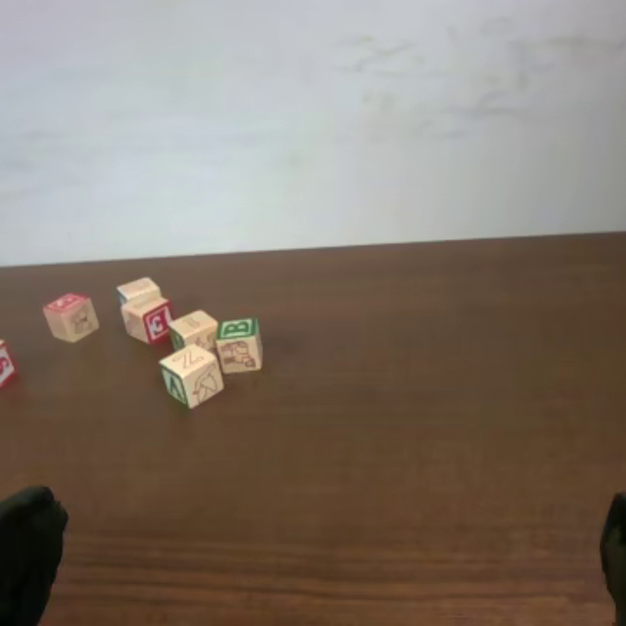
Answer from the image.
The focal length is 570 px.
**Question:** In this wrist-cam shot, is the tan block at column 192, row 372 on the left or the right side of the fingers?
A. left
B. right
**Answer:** A

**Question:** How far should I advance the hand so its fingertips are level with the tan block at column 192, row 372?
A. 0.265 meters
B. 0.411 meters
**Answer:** A

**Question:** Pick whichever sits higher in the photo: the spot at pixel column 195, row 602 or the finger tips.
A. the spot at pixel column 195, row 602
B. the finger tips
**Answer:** B

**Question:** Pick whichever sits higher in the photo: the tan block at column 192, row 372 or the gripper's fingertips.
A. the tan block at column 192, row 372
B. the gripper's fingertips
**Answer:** A

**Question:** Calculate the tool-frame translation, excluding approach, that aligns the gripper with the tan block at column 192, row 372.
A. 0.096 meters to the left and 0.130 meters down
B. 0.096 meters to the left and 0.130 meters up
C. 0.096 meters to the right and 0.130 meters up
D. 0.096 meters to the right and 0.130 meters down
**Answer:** A

